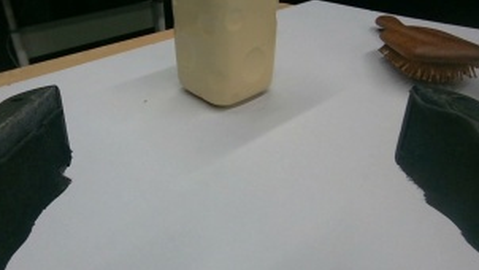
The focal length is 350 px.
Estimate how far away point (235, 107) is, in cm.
34.7
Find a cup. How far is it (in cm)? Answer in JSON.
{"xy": [224, 5], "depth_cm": 28.5}
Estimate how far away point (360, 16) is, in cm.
61.2
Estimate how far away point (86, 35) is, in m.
1.756
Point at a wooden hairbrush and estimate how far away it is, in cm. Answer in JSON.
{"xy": [435, 56], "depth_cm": 34.1}
